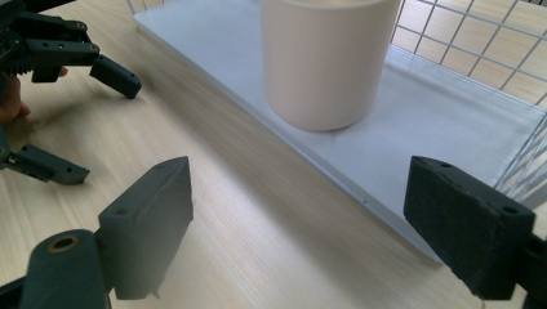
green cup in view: no
the cup distance from viewpoint: 16 centimeters
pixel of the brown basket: not visible
